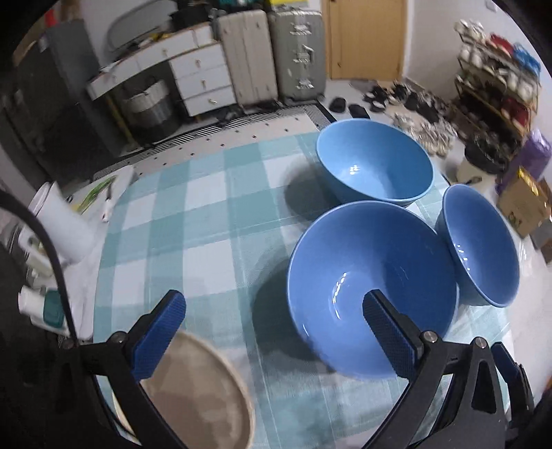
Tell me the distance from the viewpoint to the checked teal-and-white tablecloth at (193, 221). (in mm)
325 mm

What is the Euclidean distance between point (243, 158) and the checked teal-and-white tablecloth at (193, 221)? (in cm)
15.7 cm

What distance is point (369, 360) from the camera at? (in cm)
15.2 cm

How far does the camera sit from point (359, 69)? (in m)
1.574 m

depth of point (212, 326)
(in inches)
9.3 in

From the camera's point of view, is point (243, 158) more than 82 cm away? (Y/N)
N

